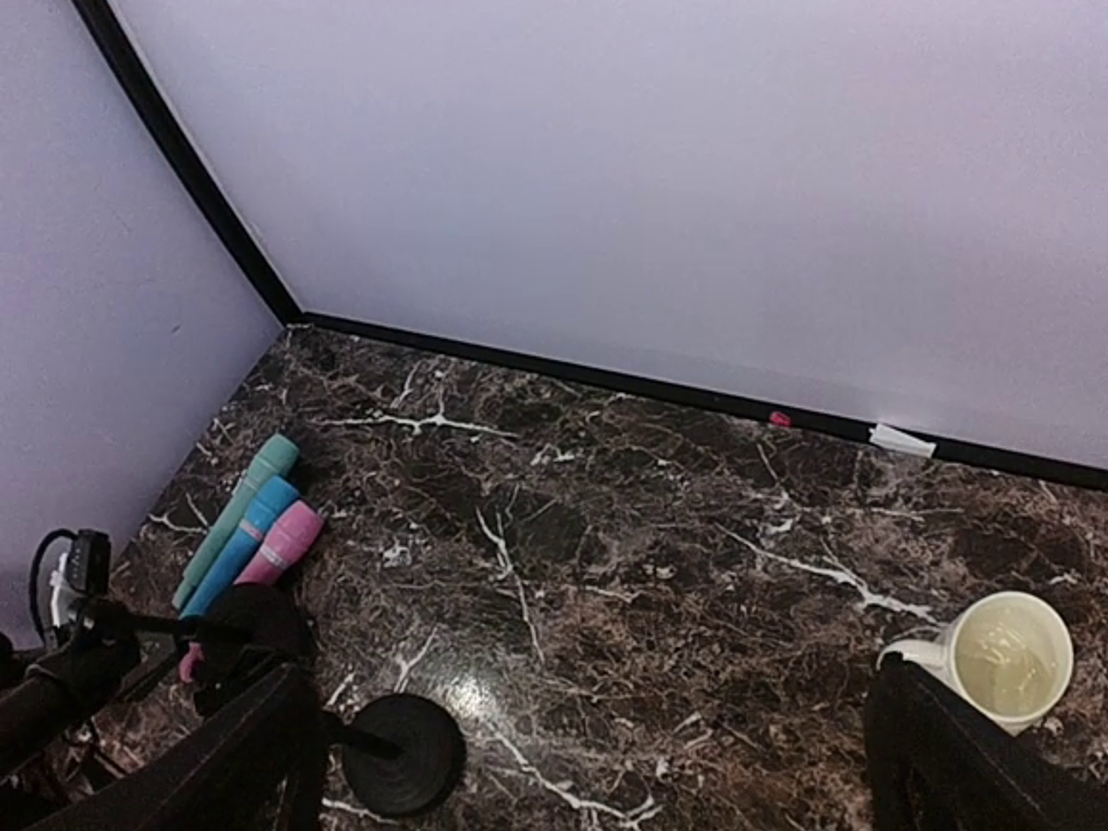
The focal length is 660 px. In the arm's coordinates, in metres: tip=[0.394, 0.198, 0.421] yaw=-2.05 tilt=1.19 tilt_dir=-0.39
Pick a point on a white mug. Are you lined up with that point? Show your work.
White mug: pixel (1005, 657)
Going straight down, the gripper lands at: (716, 825)
Gap right in the image ~ 0.226 m
Gap up in the image ~ 0.084 m
Image right, in the arm's axes = (cos(yaw), sin(yaw)) = (cos(-2.05), sin(-2.05)) = (-0.461, -0.887)
Image up, in the arm's axes = (-sin(yaw), cos(yaw)) = (0.887, -0.461)
Move = gap right * image right + gap up * image up = 0.226 * (-0.461, -0.887) + 0.084 * (0.887, -0.461) = (-0.030, -0.239) m
Goal = tip + move = (0.394, 0.198) + (-0.030, -0.239) = (0.364, -0.041) m
Distance to move = sqrt((-0.030)**2 + (-0.239)**2) = 0.241 m
Lined up (within 0.02 m)? 0.241 >= 0.02, so no
